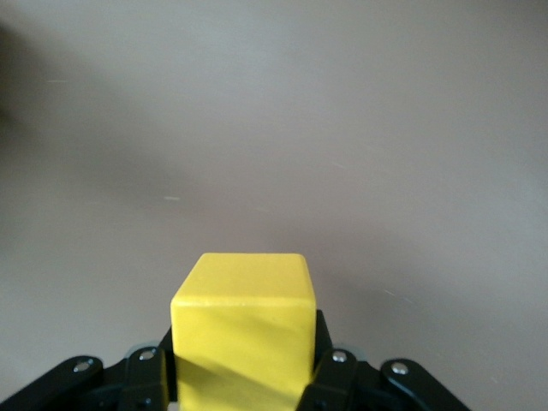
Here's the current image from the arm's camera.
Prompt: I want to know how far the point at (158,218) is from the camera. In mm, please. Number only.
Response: 383

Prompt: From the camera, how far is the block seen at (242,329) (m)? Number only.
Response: 0.120

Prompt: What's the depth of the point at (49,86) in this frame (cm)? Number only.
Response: 37.5

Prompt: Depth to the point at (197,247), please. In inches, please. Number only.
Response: 15.0

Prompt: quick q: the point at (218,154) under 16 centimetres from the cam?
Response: no

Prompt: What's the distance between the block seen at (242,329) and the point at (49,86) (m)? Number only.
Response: 0.400

